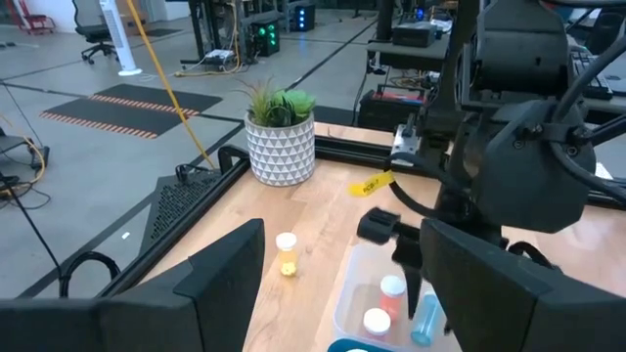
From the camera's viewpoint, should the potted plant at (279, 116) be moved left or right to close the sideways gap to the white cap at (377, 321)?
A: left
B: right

B: right

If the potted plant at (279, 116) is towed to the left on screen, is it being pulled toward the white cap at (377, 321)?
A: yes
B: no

B: no

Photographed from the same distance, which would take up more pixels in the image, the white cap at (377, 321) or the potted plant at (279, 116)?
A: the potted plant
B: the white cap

A: the potted plant

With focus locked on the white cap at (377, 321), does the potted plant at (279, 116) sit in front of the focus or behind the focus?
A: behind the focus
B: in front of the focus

A: behind the focus

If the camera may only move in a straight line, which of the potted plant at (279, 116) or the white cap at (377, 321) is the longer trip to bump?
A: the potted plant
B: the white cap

A: the potted plant

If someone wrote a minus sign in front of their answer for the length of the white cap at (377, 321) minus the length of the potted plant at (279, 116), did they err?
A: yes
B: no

B: no

